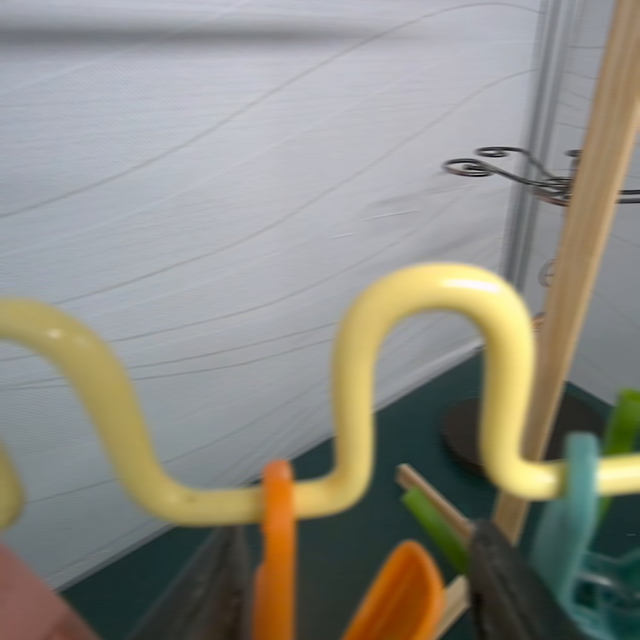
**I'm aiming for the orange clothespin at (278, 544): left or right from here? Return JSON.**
{"answer": "left"}

